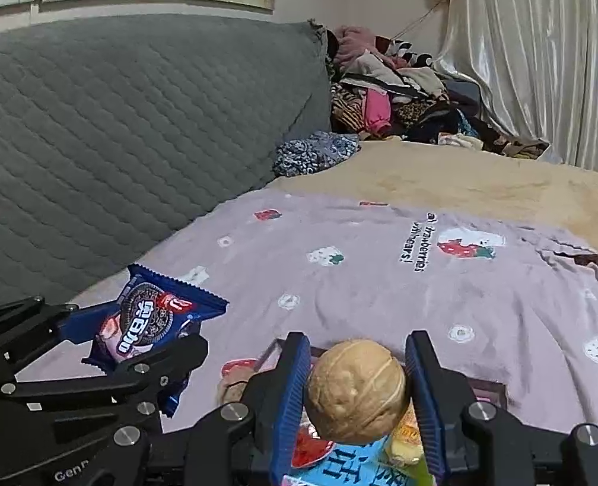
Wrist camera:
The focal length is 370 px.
**Is the walnut @ x=355, y=390 at less than 2.7 inches from the camera? (yes/no)**
no

**Is the surface at x=585, y=340 farther from the camera than the surface at x=423, y=156, or is it the other way around?**
the surface at x=423, y=156

**How far is the surface at x=370, y=156 from me, looking through this camera?**
55.1 inches

**Work out whether the surface at x=458, y=367 or the surface at x=371, y=200 is the more distant one.**
the surface at x=371, y=200

**closer to camera: the surface at x=240, y=272 or the surface at x=150, y=277?**
the surface at x=150, y=277

**How far is it from the surface at x=458, y=367 over to the walnut @ x=355, y=390?**
15.3 inches

